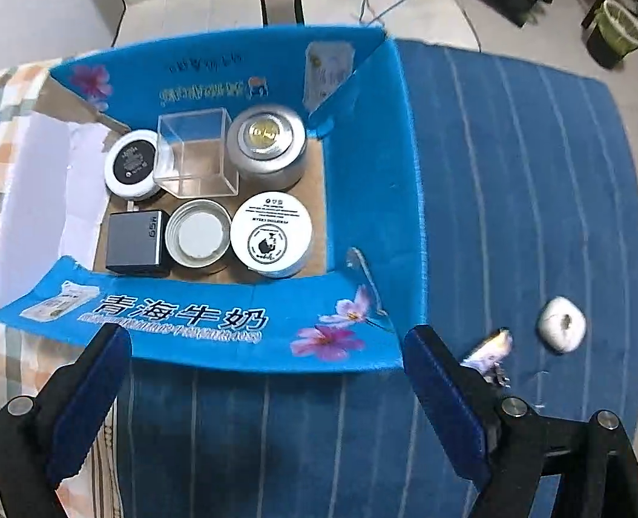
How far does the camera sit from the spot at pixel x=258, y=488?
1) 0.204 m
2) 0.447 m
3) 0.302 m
3
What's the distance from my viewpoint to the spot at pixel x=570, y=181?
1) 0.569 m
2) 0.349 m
2
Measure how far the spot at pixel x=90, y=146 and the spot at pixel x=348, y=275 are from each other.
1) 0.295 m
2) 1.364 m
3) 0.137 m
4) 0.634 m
1
